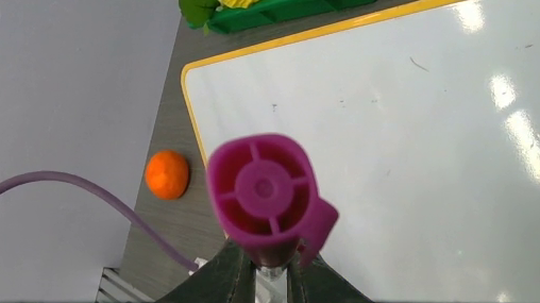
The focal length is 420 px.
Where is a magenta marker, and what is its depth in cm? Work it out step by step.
Position in the image: (270, 208)
Endpoints: (223, 227), (314, 177)
Span in the image = sqrt((314 - 223)**2 + (227 - 177)**2) = 104 px
Real span ~ 1.8 cm
Distance = focal length * real span / span in the image = 420 * 1.8 / 104 = 7.3 cm
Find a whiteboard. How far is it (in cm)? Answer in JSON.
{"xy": [438, 111], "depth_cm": 23.9}
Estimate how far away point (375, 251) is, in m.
0.306
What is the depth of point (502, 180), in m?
0.232
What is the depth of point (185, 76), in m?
0.408
